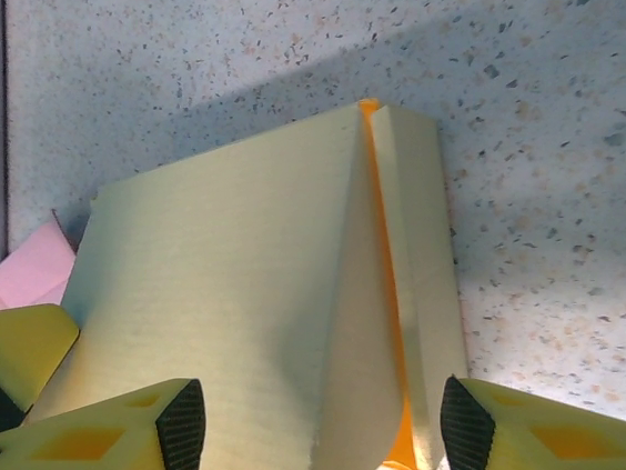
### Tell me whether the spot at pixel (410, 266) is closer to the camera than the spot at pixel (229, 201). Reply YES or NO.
YES

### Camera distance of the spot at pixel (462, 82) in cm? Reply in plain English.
Approximately 14 cm.

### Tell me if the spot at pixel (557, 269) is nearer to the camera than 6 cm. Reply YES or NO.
NO

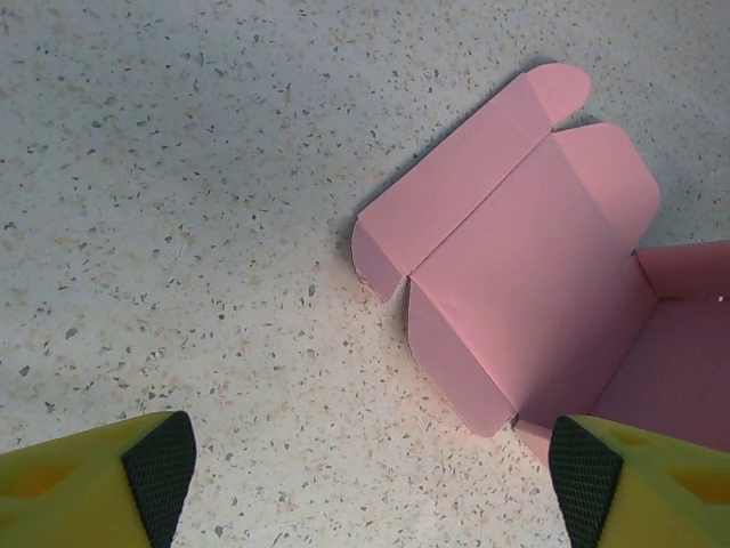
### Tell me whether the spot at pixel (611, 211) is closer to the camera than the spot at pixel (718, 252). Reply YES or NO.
NO

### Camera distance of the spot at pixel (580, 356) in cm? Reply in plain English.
Approximately 27 cm.

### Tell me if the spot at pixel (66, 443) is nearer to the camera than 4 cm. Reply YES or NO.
NO

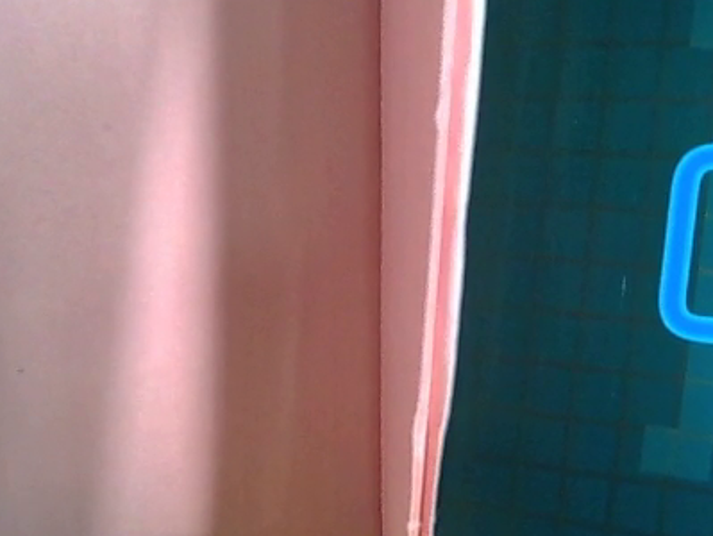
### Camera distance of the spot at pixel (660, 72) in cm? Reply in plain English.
Approximately 47 cm.

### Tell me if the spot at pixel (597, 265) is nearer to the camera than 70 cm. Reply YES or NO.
YES

